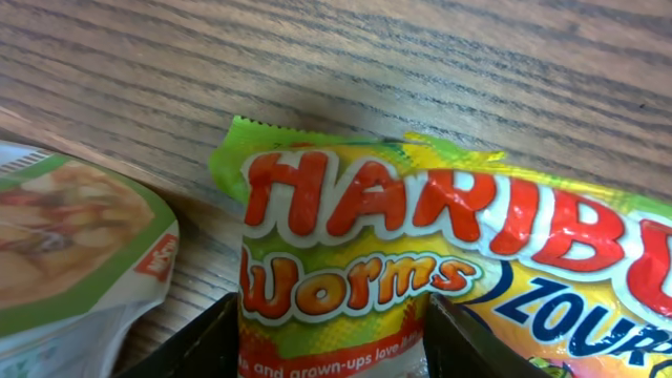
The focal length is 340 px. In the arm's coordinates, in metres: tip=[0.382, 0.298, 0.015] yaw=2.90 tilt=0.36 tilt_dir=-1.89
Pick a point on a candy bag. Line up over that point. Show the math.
Candy bag: pixel (420, 242)
Spot straight below the gripper: (332, 312)
Gap right in the picture ≈ 0.021 m
Gap up in the picture ≈ 0.022 m
Picture right, in the arm's axes = (cos(yaw), sin(yaw)) = (cos(2.90), sin(2.90)) = (-0.971, 0.239)
Picture up, in the arm's axes = (-sin(yaw), cos(yaw)) = (-0.239, -0.971)
Move = gap right * picture right + gap up * picture up = 0.021 * (-0.971, 0.239) + 0.022 * (-0.239, -0.971) = (-0.026, -0.016) m
Goal = tip + move = (0.382, 0.298) + (-0.026, -0.016) = (0.356, 0.282) m
Length of the move = sqrt((-0.026)^2 + (-0.016)^2) = 0.031 m
Lined up to begin with (within 0.02 m)? 0.031 >= 0.02, so no
